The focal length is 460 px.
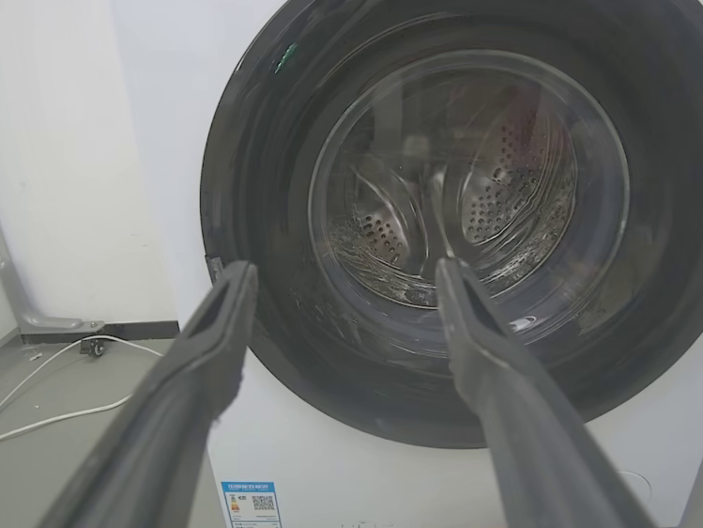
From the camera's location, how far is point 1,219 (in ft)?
3.548

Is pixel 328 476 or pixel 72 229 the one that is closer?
pixel 328 476

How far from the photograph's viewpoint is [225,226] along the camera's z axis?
1.389 feet

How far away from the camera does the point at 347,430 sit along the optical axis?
0.553 metres

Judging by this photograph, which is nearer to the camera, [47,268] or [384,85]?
[384,85]

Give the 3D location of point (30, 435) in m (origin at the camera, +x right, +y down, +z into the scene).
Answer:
(-0.641, 0.342, 0.920)

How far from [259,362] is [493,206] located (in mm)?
309

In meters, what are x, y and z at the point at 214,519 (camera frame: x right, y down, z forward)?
(-0.210, 0.390, 0.715)

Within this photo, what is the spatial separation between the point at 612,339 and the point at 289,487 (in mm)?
420

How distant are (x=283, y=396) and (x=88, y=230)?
2.644 feet

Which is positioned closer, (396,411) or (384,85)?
(384,85)

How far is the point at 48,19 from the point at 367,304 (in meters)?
0.910

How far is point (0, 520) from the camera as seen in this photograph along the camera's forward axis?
74.5 cm

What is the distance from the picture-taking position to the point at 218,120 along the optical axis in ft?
1.288

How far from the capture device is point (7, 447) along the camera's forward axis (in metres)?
0.893

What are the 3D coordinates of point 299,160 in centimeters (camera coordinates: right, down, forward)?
(-4.8, -9.6, 42.4)

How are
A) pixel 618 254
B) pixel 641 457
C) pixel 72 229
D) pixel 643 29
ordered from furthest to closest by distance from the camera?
pixel 72 229 → pixel 641 457 → pixel 618 254 → pixel 643 29

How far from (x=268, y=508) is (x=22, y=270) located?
36.68 inches

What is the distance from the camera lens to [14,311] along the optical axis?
1.149 metres

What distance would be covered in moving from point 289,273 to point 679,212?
36.0cm

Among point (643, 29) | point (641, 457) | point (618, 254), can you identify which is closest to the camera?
point (643, 29)

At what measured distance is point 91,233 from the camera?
1.090 metres

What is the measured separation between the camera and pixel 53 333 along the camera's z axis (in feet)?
3.920
